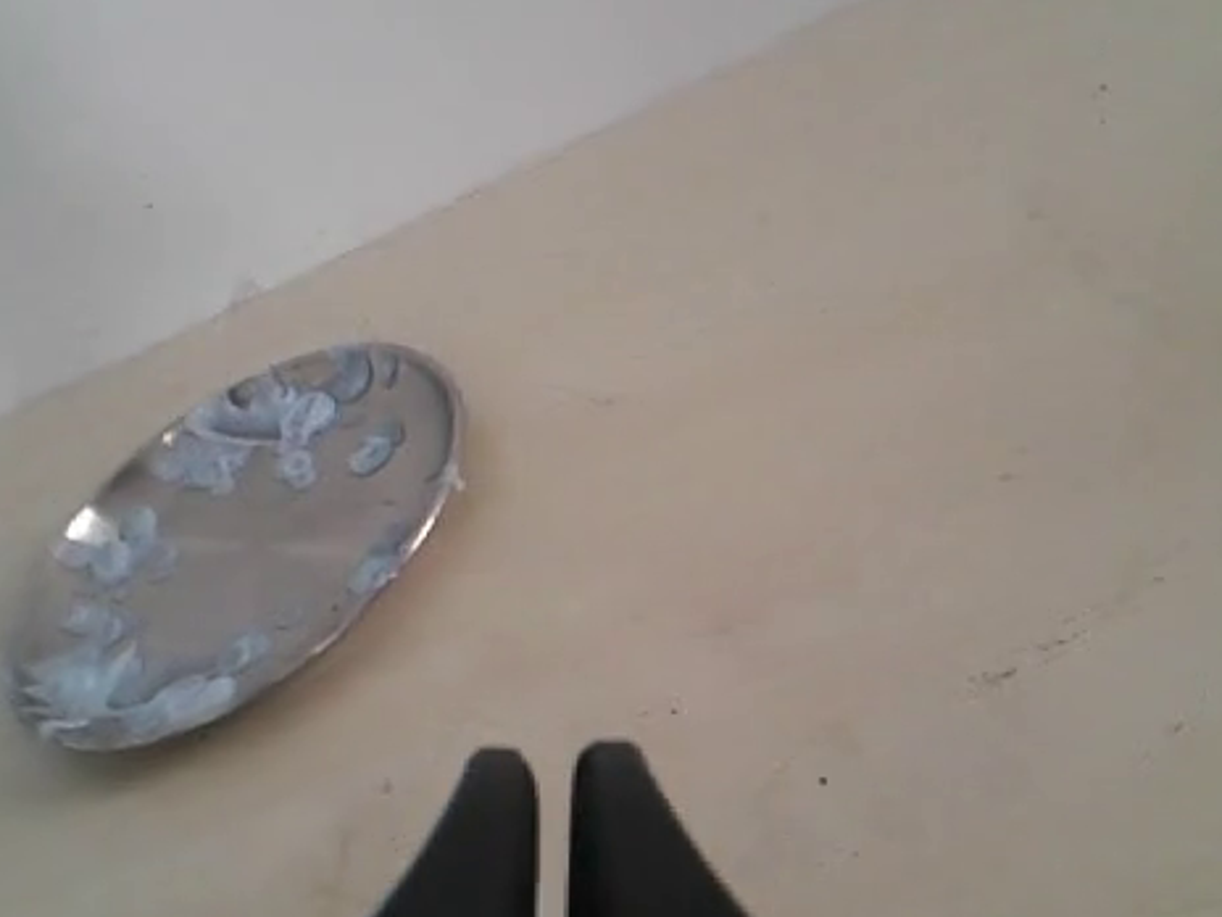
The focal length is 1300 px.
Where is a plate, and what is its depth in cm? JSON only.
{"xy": [256, 525], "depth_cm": 51.2}
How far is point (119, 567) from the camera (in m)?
0.532
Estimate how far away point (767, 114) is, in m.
0.566
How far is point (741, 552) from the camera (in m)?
0.381
